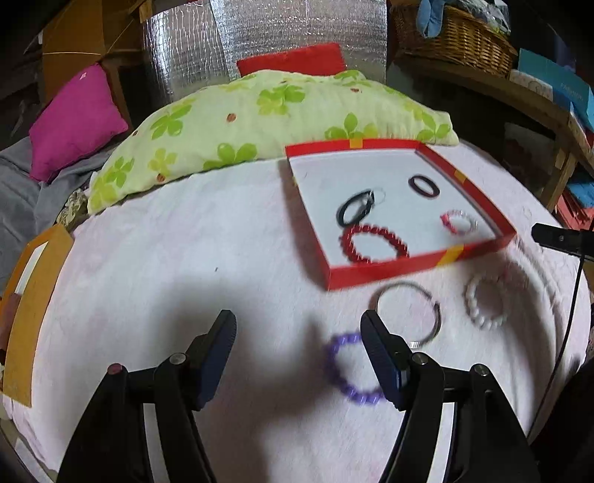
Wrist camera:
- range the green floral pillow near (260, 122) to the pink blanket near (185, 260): 27.9 cm
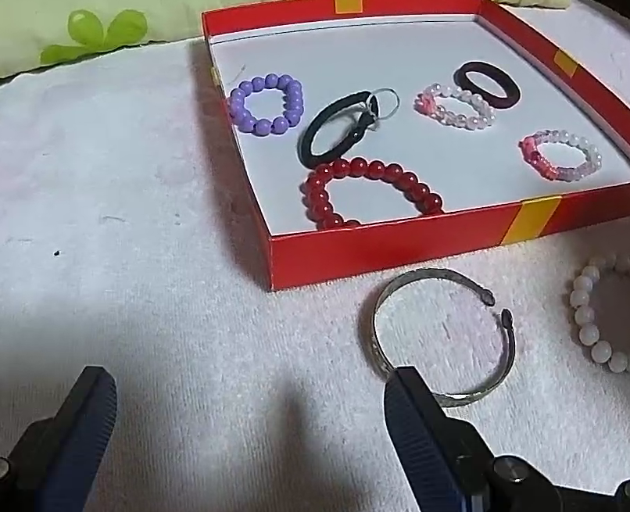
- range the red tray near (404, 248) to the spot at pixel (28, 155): 24.7 cm
